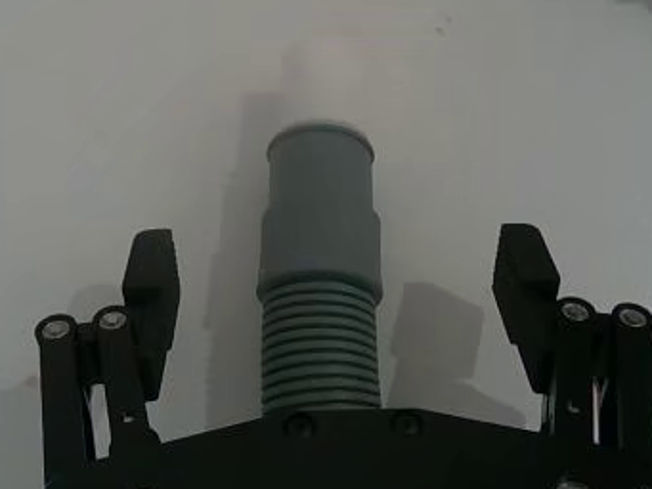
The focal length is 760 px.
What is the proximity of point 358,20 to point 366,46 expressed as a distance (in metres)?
0.012

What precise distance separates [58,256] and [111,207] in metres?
0.020

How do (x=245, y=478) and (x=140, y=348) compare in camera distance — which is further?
(x=140, y=348)

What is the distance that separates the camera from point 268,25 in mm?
241

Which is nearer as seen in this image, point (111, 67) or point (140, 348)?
point (140, 348)

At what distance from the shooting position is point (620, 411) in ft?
0.420

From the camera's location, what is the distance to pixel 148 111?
0.225 metres

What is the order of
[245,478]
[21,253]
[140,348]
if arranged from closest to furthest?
[245,478]
[140,348]
[21,253]

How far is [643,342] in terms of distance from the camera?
140mm

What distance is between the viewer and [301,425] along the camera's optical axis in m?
0.113

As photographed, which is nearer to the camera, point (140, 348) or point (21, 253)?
point (140, 348)

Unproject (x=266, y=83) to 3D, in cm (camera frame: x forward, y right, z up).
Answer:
(23.0, -1.8, 5.0)

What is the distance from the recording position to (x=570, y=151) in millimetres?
222

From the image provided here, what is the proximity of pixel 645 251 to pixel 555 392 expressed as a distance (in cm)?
8.9

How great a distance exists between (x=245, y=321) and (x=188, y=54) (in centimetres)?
9.4

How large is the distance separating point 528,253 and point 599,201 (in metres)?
0.068

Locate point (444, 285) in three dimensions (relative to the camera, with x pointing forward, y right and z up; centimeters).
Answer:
(19.9, 3.1, -1.0)

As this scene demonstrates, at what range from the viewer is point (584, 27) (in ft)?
0.795

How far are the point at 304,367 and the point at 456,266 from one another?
0.064m

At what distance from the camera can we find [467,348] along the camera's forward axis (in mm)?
191

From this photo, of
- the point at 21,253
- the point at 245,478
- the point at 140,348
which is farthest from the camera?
the point at 21,253

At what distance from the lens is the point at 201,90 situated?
9.00 inches

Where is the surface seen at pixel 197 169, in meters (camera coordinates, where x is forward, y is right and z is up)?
(0.216, -0.037, 0.022)
